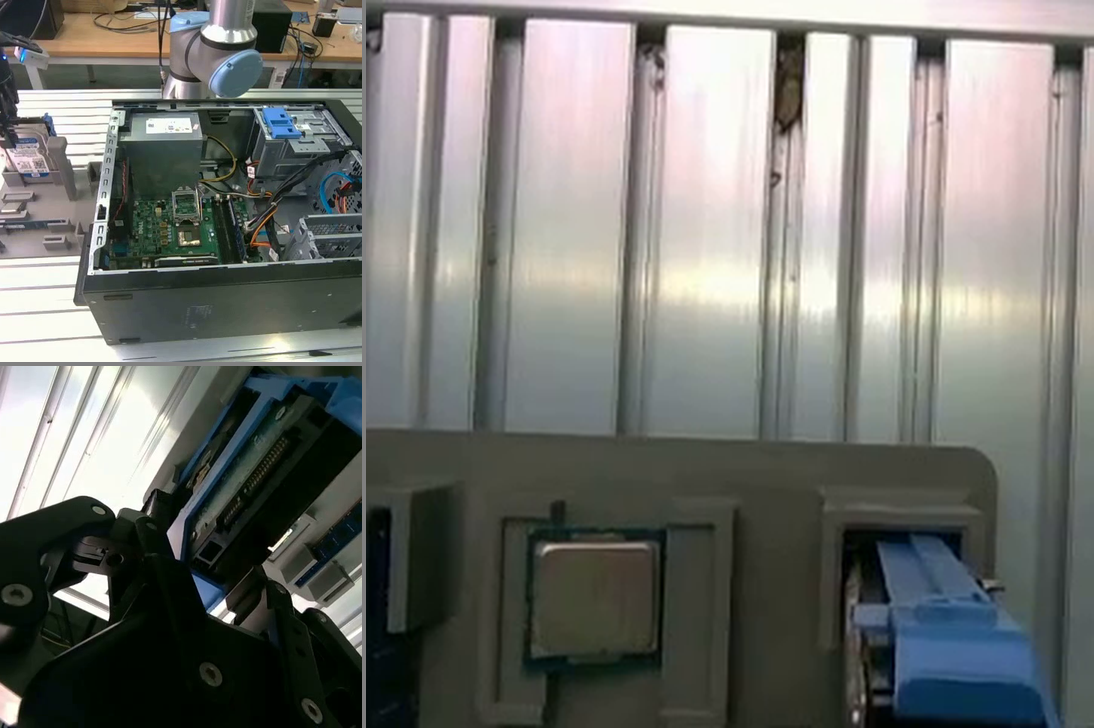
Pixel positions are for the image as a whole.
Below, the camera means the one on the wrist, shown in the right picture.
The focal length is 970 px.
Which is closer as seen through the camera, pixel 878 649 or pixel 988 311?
pixel 878 649

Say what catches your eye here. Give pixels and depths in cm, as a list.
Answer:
- processor chip [592,597]: 25.6 cm

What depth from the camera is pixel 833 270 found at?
0.273 m

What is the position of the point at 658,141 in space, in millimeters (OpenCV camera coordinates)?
(-20, -64, 285)

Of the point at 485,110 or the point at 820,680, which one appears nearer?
the point at 820,680

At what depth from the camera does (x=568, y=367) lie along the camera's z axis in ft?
0.917

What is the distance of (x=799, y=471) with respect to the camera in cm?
26.1

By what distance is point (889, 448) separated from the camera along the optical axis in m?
0.260

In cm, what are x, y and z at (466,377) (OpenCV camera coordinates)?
(-7.2, 0.4, 28.3)

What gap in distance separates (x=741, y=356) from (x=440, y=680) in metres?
0.119

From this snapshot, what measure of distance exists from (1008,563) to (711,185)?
136mm

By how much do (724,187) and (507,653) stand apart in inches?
5.47

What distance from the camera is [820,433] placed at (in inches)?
10.60

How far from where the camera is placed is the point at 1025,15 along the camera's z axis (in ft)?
0.885

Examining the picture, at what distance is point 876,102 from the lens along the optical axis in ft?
0.901

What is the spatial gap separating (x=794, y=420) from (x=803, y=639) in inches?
2.36

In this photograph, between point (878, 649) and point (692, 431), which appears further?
point (692, 431)

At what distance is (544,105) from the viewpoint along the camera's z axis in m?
0.286
